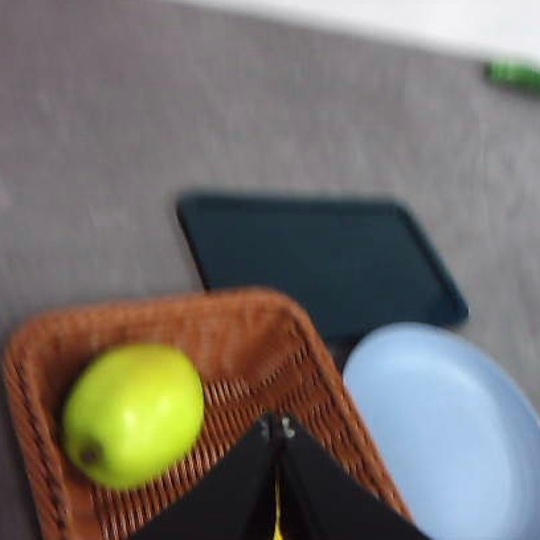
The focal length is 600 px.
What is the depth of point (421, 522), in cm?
43.8
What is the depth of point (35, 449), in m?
0.290
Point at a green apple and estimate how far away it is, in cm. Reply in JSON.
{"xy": [133, 409], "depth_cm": 30.4}
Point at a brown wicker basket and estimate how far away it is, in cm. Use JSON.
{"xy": [254, 344], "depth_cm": 42.6}
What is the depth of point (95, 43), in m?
0.597
